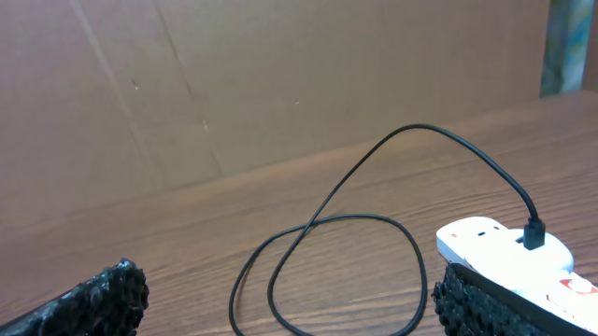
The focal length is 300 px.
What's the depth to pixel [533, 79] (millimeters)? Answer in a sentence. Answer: Looking through the camera, pixel [533, 79] is about 584mm away.
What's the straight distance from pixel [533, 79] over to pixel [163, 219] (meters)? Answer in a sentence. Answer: The distance from pixel [533, 79] to pixel [163, 219] is 0.750m.
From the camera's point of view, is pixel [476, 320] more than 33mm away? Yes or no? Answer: yes
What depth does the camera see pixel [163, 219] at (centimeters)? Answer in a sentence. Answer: Pixel [163, 219] has a depth from the camera of 54.7cm.
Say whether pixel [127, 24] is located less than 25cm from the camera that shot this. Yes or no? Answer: no
